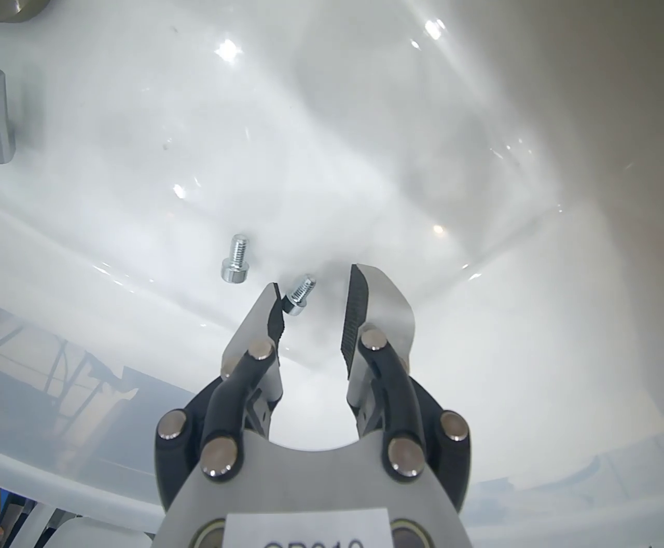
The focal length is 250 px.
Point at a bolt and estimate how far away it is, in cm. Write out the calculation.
Pixel: (234, 267)
Endpoints: (232, 283), (241, 234)
Size in pixels = √((241 − 232)² + (283 − 234)²) = 50 px
Actual size ≈ 2.7 cm
Distance from the camera = focal length × actual size ÷ size in pixels = 250 × 2.7 ÷ 50 = 13.5 cm
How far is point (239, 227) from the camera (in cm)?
13.1
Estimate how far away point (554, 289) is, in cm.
15.6
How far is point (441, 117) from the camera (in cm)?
11.1
